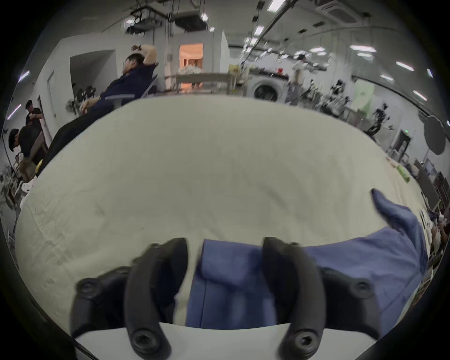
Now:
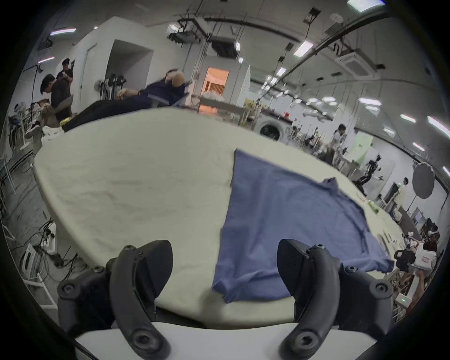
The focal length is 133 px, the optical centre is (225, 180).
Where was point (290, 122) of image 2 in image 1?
[286, 78]
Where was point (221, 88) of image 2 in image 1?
[200, 61]
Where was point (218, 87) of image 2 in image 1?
[196, 61]
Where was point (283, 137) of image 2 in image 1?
[281, 95]
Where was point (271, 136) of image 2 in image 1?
[267, 98]
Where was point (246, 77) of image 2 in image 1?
[223, 44]
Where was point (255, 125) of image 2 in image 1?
[246, 89]
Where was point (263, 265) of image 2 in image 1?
out of view
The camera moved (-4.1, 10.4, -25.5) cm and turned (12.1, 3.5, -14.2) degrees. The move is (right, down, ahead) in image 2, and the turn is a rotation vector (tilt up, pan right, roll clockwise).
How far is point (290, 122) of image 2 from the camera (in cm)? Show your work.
Same point in image 1: (286, 78)
Lens distortion: too large to triangulate
Depth ≈ 193.0 cm
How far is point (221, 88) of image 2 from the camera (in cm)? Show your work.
Same point in image 1: (200, 61)
Lens distortion: too large to triangulate
Depth ≈ 584.1 cm
